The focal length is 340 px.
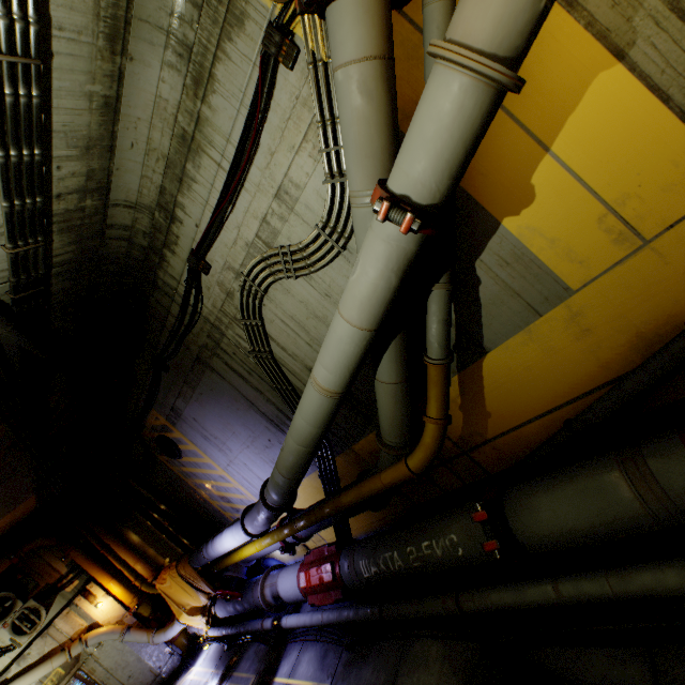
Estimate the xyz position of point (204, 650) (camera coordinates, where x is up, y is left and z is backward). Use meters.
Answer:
(-9.44, 4.22, -10.51)

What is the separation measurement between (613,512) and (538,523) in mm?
705

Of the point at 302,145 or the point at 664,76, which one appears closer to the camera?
the point at 664,76

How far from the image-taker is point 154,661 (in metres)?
11.3

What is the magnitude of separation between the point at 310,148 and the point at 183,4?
6.21 ft

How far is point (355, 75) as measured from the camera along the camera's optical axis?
8.70ft

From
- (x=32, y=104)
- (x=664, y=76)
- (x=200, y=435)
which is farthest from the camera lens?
(x=200, y=435)

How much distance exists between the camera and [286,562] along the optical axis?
9.55 meters

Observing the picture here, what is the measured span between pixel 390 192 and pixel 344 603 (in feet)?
23.4

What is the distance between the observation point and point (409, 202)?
2484 millimetres

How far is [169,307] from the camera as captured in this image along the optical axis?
6.20 metres

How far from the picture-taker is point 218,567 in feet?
29.1

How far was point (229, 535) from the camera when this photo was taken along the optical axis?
7.20 meters

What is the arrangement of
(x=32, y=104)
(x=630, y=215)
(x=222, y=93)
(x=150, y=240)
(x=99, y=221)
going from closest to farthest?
(x=630, y=215), (x=32, y=104), (x=222, y=93), (x=99, y=221), (x=150, y=240)

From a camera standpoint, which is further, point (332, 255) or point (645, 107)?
point (332, 255)

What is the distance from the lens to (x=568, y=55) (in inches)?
104

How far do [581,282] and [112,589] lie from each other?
15.8m

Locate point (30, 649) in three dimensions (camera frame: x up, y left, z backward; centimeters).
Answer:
(-910, 926, -1016)

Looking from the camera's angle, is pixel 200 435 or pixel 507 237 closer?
pixel 507 237

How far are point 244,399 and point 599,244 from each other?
5864 millimetres

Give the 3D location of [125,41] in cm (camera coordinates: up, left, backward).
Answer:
(316, 227, -359)

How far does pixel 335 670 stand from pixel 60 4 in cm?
867

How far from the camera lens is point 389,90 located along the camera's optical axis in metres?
2.73
